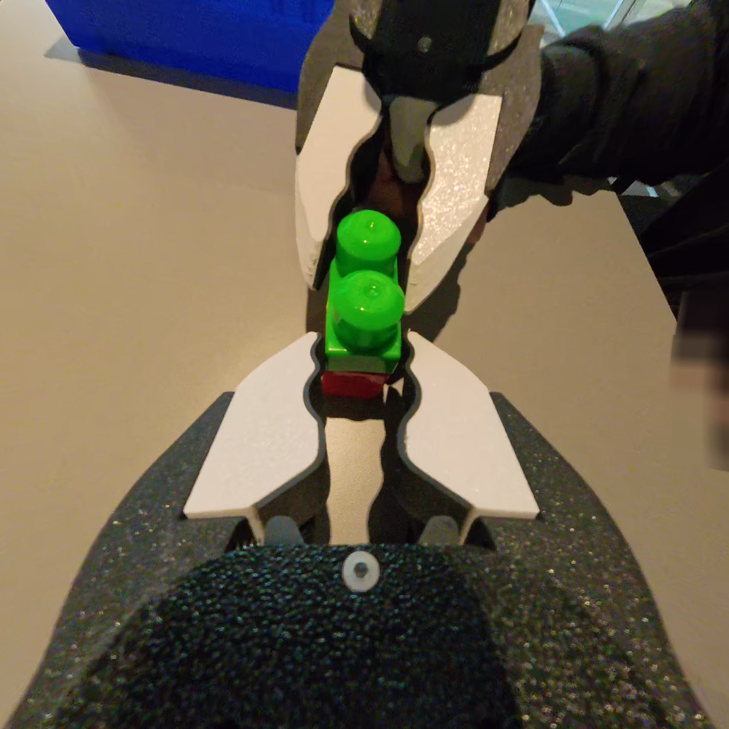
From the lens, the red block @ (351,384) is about 15.1 centimetres away.
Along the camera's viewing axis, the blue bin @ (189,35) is 25.1 centimetres out.
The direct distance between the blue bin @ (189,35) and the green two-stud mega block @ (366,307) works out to 32.2 centimetres.
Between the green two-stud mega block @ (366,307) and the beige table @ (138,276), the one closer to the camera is the green two-stud mega block.
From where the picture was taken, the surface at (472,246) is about 23.9 centimetres away.
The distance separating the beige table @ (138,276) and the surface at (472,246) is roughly 23.1 centimetres.
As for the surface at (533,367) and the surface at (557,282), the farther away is the surface at (557,282).
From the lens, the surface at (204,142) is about 24.2 centimetres away.
